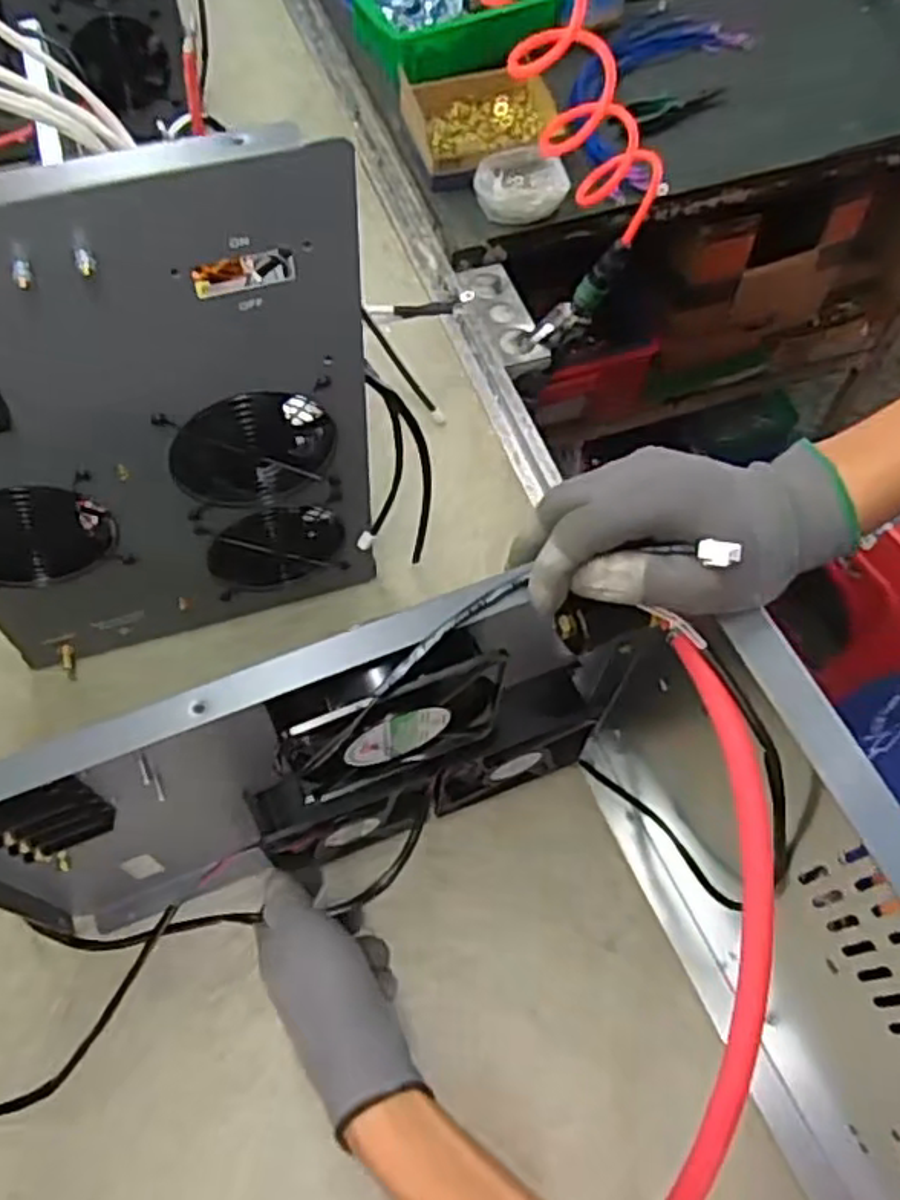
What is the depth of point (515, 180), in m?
0.99
